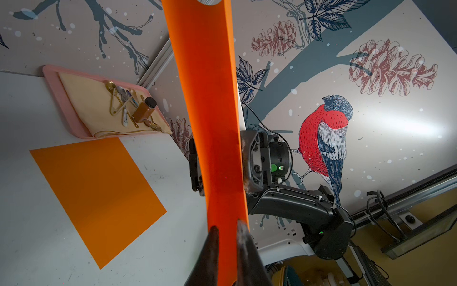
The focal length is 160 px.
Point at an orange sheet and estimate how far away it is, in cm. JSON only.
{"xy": [111, 205], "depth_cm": 42.1}
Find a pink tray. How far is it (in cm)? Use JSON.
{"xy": [78, 129], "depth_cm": 46.3}
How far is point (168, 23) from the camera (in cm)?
8.0
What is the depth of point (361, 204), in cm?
62.0
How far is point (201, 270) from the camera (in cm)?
6.3
